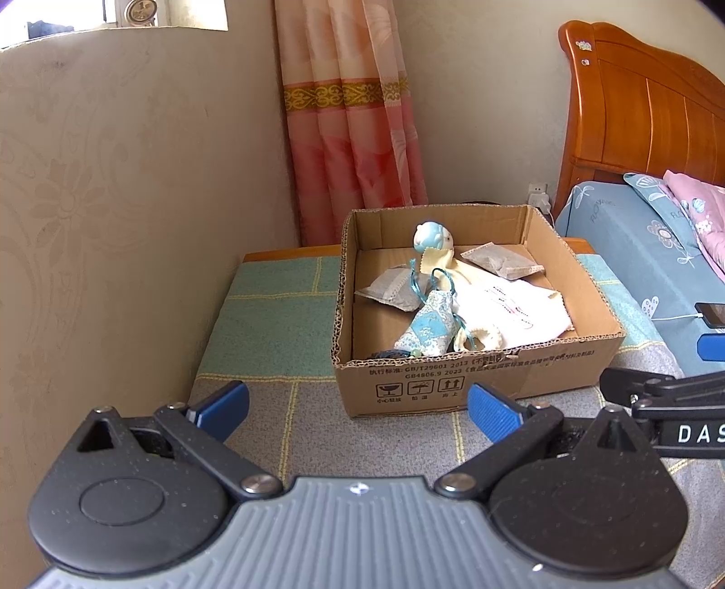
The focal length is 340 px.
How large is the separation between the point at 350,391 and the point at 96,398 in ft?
0.66

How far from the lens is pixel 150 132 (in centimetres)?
24.9

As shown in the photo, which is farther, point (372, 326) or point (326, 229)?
point (326, 229)

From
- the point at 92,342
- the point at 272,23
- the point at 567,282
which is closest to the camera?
the point at 92,342

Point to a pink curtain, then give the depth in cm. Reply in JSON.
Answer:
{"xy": [349, 135], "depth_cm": 71.3}

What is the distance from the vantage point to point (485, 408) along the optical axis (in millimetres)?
117

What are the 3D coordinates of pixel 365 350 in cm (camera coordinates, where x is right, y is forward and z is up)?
(0.6, 31.5, -4.3)

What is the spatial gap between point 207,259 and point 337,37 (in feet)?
1.88

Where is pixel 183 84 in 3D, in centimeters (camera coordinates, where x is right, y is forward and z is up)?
(-20.2, 28.9, 25.3)

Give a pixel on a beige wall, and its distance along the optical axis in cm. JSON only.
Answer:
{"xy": [113, 204], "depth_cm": 21.5}

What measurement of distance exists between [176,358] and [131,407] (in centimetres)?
8.3

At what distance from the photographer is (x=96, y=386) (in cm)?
19.2

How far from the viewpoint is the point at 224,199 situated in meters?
0.43

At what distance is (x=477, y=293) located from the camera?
348 mm

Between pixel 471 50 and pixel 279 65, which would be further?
pixel 471 50

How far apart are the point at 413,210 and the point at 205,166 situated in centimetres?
26.9

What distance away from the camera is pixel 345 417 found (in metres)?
0.28

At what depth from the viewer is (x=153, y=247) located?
0.909ft

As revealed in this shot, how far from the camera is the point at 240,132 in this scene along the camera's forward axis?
0.47 meters
